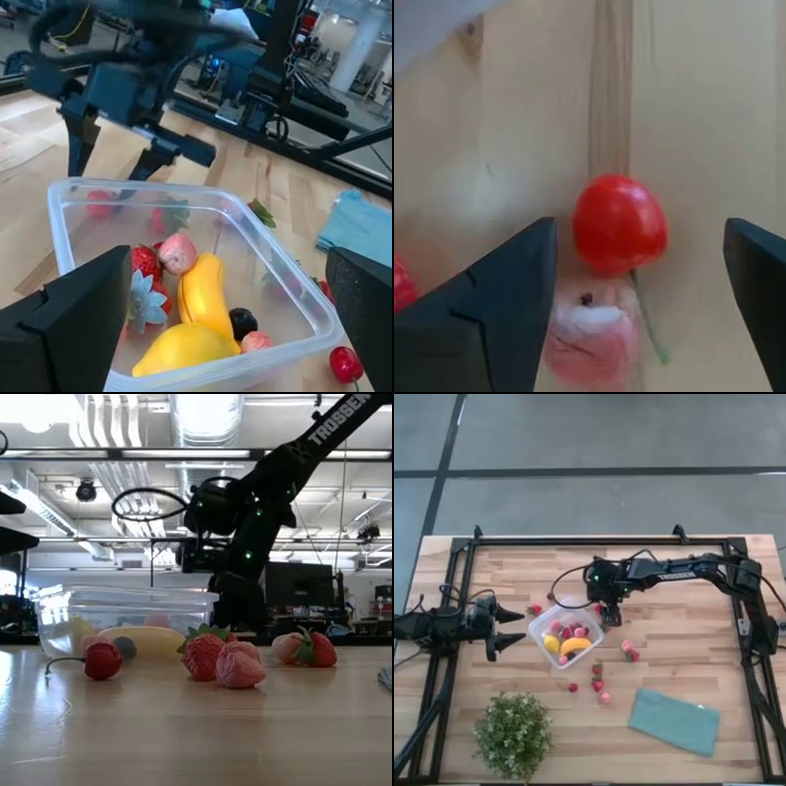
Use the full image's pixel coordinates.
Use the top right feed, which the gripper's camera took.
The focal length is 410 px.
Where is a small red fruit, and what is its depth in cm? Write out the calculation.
Position in the image: (620, 223)
Edges: (581, 192), (650, 261)
Apparent size = √((650 − 581)² + (261 − 192)²) = 98 px
True size ≈ 2.6 cm
Depth = focal length × true size / apparent size = 410 × 2.6 / 98 = 10.9 cm
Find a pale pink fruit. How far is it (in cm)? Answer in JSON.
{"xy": [589, 336], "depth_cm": 10.5}
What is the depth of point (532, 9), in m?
0.12
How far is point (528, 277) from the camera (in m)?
0.08
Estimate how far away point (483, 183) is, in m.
0.12
